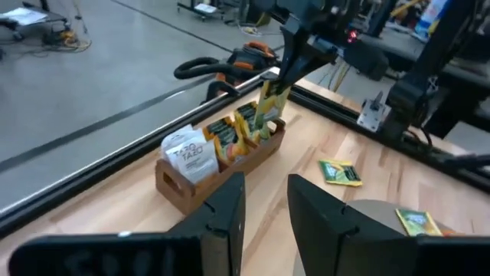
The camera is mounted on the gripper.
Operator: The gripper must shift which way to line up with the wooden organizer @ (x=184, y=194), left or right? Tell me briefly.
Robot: Pretty sure it's left.
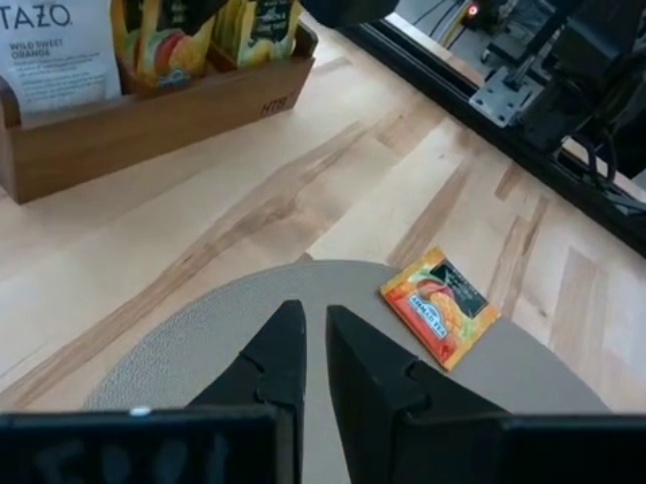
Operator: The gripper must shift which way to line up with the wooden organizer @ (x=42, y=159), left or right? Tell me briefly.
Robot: Pretty sure it's left.
